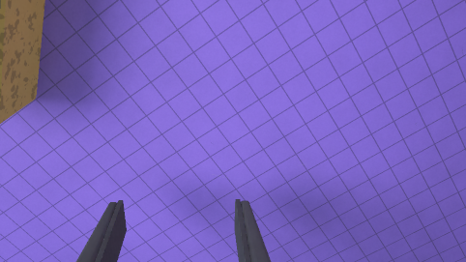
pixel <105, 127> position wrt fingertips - Left by 40 millimetres; up by 31 millimetres; forward by 29 millimetres
